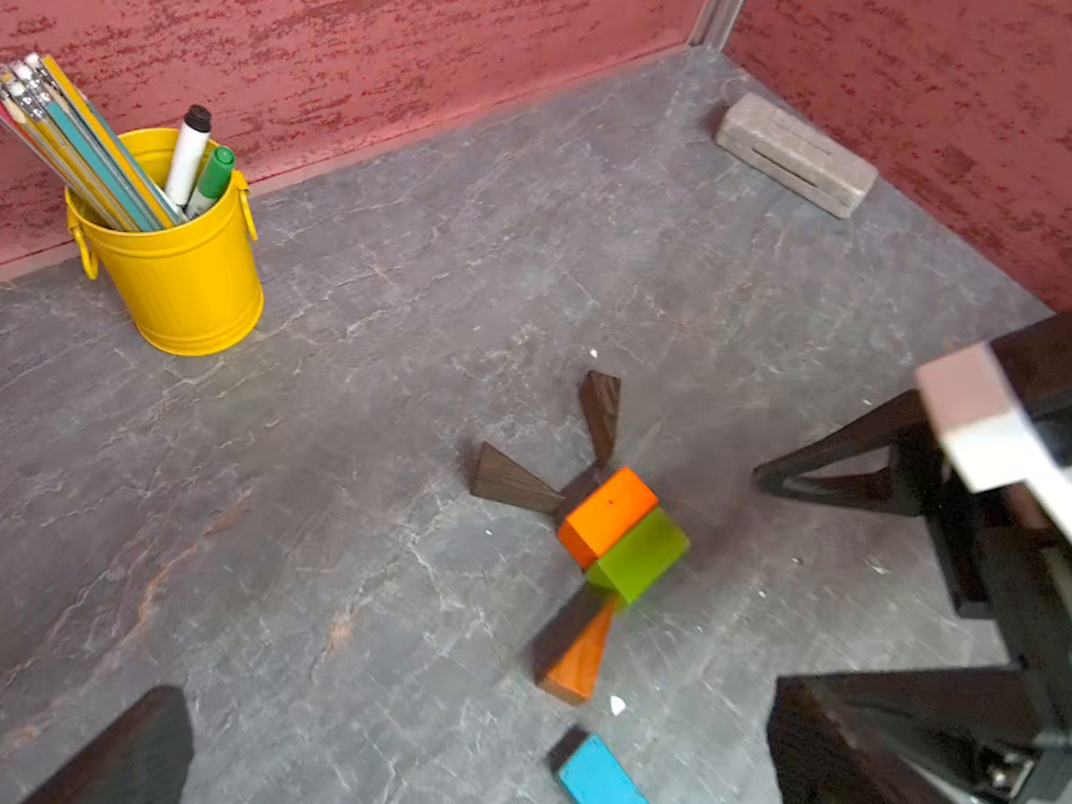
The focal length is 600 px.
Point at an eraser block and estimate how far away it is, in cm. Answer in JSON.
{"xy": [795, 155], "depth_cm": 62.0}
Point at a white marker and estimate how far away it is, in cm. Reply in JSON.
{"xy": [187, 155], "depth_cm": 38.3}
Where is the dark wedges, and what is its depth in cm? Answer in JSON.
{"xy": [516, 480], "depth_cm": 38.9}
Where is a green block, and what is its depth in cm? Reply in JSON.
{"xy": [639, 560], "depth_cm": 37.1}
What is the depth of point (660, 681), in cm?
36.3
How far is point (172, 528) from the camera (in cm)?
37.1
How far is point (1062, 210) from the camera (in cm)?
59.7
